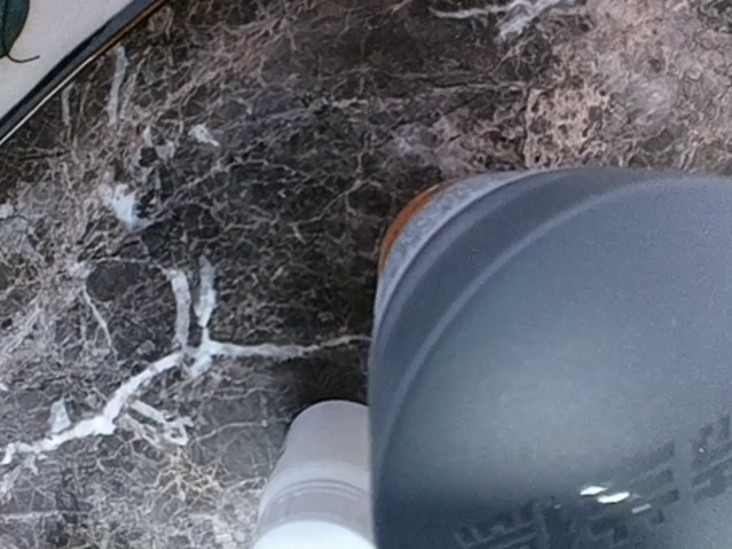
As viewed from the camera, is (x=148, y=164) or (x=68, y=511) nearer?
(x=148, y=164)

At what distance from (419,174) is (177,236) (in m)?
0.07

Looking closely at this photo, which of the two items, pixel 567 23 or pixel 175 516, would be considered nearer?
pixel 567 23

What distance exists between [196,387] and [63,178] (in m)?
0.07

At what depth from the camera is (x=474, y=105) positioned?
0.14 m

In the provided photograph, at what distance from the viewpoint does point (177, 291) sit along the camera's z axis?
0.15m

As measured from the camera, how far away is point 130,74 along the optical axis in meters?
0.14

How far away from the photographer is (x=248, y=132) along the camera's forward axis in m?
0.14

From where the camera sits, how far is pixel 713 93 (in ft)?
0.44

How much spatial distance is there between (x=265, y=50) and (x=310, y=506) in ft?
0.37

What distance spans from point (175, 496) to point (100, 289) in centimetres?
7.0

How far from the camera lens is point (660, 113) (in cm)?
13.5

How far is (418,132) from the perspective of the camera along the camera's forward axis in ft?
0.46

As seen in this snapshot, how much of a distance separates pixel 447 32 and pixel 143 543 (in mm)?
186

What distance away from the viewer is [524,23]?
0.13 meters

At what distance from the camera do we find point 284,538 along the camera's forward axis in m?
0.10

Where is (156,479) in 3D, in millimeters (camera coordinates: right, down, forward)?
(-67, 65, 158)

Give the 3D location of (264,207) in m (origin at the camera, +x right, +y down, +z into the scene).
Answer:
(-0.027, -0.018, 0.143)

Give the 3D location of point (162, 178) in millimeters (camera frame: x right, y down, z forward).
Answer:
(-55, -27, 143)

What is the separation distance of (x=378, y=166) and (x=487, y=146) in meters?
0.03
